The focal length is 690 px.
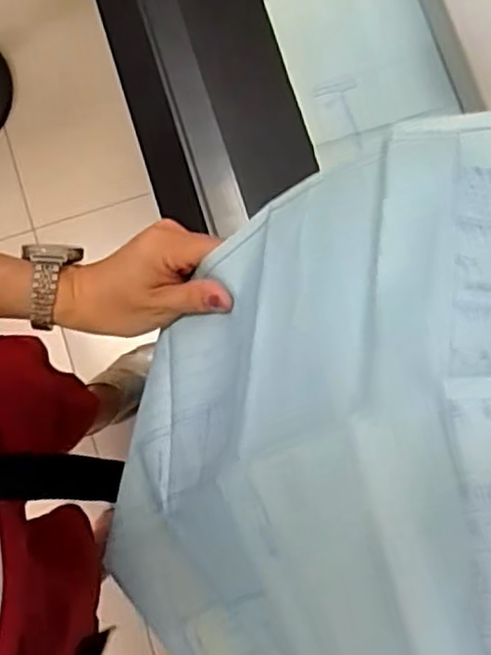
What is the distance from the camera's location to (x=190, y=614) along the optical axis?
445mm

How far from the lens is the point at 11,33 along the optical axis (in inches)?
60.13

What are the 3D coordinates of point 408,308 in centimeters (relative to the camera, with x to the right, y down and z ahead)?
(5.9, -0.8, 24.5)

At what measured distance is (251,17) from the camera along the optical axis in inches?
22.08

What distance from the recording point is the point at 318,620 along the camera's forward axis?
293 mm

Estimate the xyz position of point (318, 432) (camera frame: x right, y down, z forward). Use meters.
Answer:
(0.028, 0.037, 0.261)

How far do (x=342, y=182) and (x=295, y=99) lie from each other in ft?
0.815

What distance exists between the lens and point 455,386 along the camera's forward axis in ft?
0.692

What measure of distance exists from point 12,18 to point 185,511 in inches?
57.47

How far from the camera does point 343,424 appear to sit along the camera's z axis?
24.7 centimetres

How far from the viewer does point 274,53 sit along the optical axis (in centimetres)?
55.8

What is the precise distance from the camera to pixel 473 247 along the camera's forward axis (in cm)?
25.1

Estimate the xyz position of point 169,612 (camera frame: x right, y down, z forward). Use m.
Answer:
(-0.046, 0.176, 0.458)

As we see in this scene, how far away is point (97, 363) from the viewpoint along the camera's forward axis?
1.387 meters
